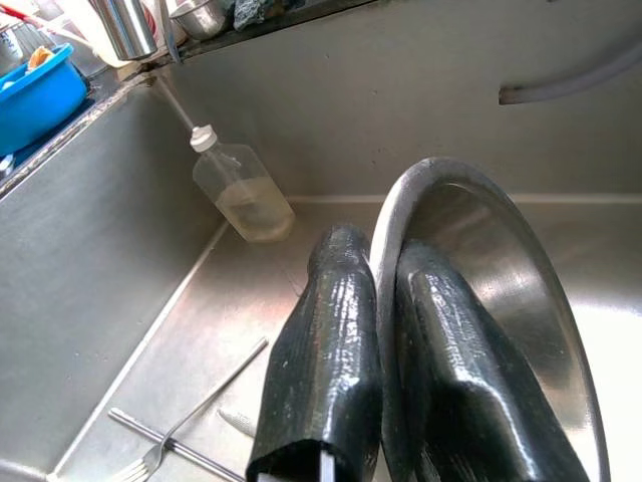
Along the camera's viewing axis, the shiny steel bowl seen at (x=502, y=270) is 16.0 cm out.
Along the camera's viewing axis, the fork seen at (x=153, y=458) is 39.1 cm out.
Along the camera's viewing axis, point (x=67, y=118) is 43.8 cm out.
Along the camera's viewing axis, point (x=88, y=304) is 43.4 cm out.
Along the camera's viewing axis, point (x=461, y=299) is 6.7 cm out.
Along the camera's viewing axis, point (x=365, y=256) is 7.8 cm out.
